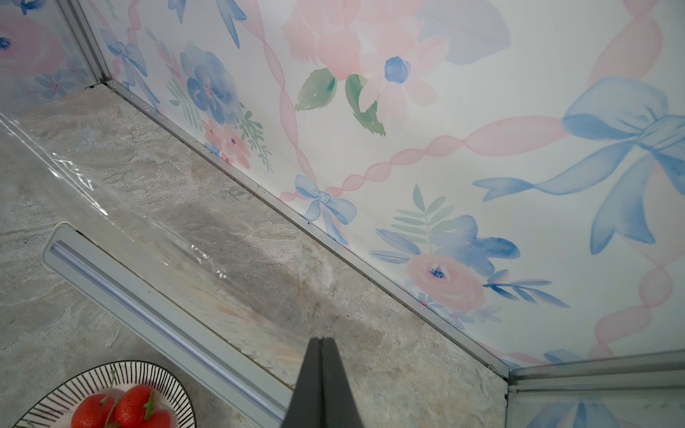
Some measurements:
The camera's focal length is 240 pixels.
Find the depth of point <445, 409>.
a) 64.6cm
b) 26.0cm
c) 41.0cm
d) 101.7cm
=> c
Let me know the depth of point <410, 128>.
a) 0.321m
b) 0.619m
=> a
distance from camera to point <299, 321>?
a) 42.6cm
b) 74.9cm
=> a
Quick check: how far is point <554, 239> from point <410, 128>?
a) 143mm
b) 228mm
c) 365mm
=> b
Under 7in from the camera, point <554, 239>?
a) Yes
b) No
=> b
